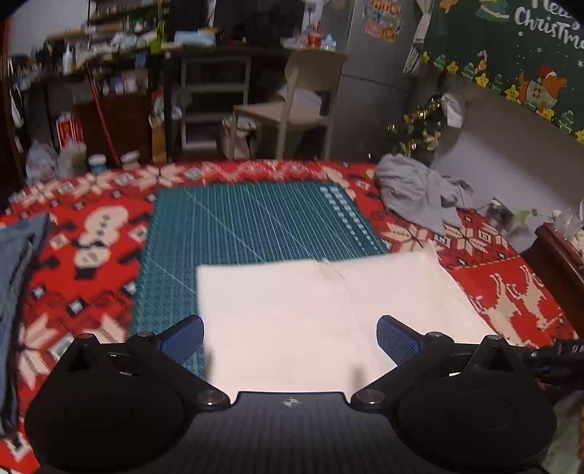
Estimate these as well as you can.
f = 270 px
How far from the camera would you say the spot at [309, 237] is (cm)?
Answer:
33.9cm
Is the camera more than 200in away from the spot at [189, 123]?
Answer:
No
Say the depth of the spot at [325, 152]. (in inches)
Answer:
49.0in
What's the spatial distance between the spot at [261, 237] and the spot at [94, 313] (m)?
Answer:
0.209m
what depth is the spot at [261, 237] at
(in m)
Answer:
0.325m
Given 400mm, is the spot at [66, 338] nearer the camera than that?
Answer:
Yes
